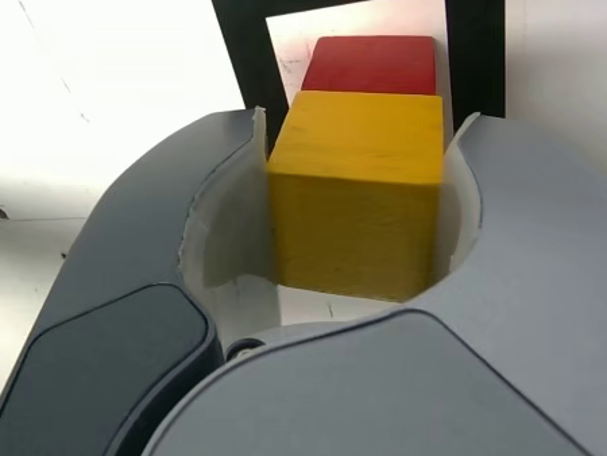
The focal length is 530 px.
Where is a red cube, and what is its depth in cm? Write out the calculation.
Pixel: (374, 64)
Endpoints: (309, 64), (436, 64)
Apparent size = 436 - 309 = 127 px
Real size ~ 4.0 cm
Distance = focal length * real size / apparent size = 530 * 4.0 / 127 = 16.7 cm
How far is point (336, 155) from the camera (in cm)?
11.4
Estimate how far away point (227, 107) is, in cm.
21.7
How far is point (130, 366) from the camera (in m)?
0.065
